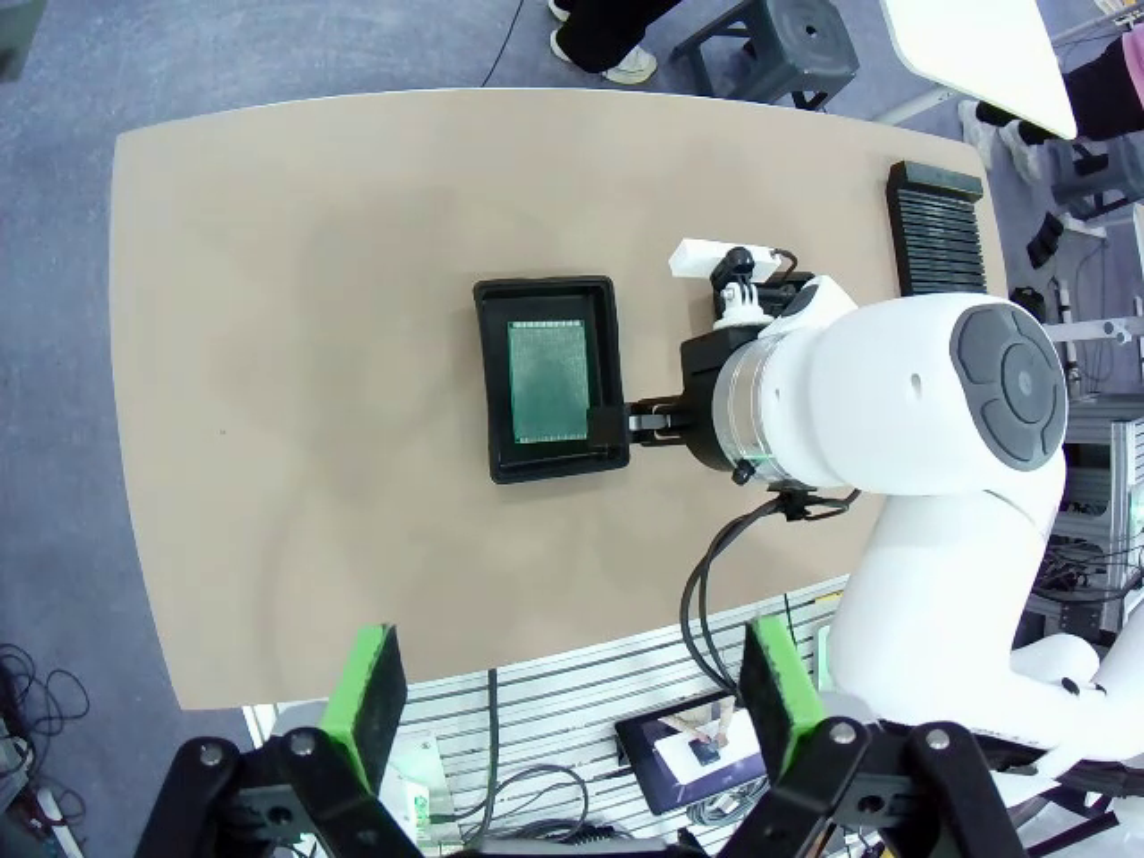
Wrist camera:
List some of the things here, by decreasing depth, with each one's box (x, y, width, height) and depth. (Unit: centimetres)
white shoe: [999, 120, 43, 64], 205.1 cm
white shoe: [956, 100, 41, 70], 200.3 cm
white shoe: [551, 30, 107, 56], 153.1 cm
gray plastic stool: [670, 0, 188, 109], 127.0 cm
white table: [1046, 204, 98, 177], 120.6 cm
white table: [876, 0, 200, 139], 86.3 cm
white table: [245, 579, 600, 277], 80.2 cm
tablet: [617, 692, 148, 123], 78.1 cm
black ribbed rack: [887, 161, 100, 134], 75.9 cm
black plastic tray: [474, 275, 155, 209], 64.0 cm

